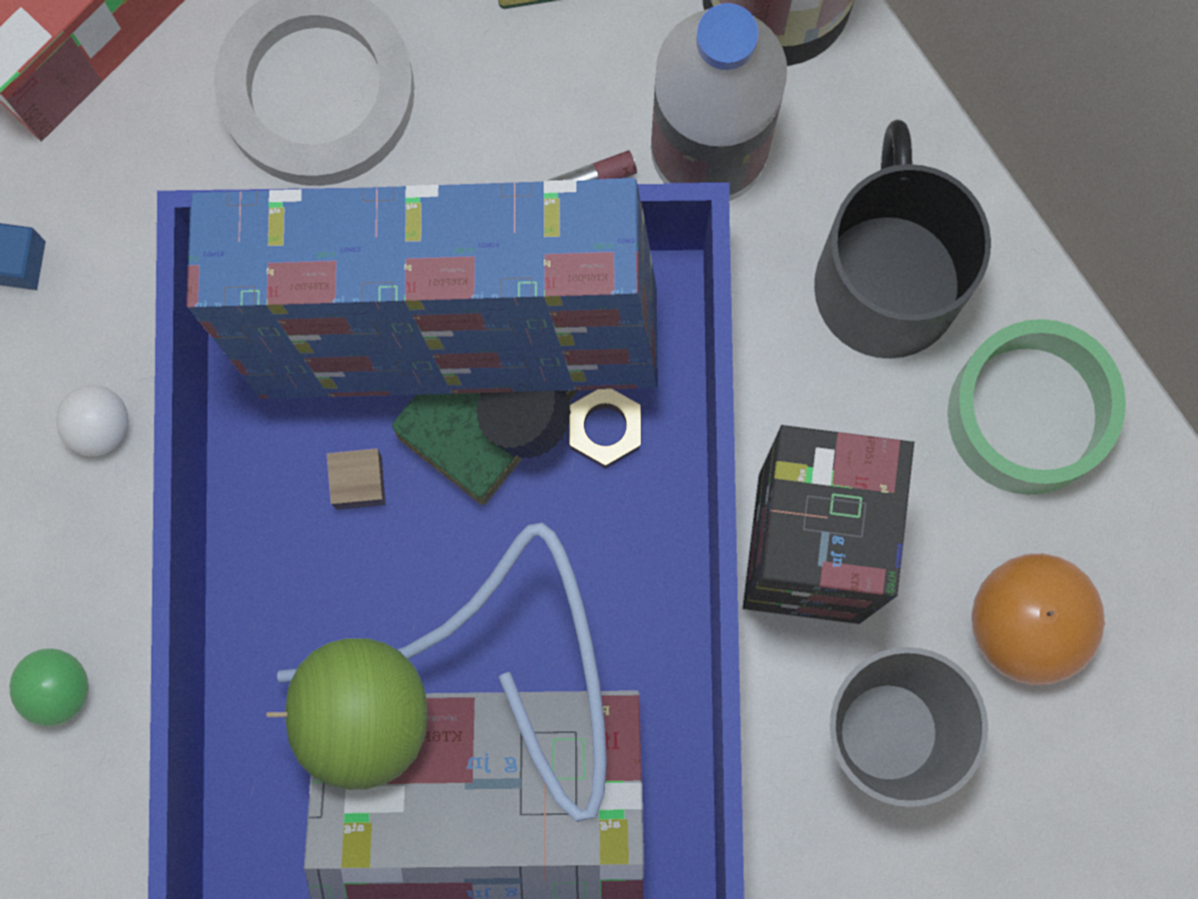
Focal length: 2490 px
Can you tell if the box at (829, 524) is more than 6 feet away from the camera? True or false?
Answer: false
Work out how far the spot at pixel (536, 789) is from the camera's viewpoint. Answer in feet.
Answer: The camera depth at the spot at pixel (536, 789) is 4.3 feet.
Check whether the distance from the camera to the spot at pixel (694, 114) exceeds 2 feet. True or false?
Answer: true
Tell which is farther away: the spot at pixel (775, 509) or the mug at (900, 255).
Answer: For the spot at pixel (775, 509) versus the mug at (900, 255), the deeper object is the mug at (900, 255).
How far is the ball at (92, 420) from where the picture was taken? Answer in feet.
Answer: Judging by eye, the ball at (92, 420) is 4.5 feet from the camera.
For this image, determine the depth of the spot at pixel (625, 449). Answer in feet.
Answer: Relative to the camera, the spot at pixel (625, 449) sits at a depth of 4.5 feet.
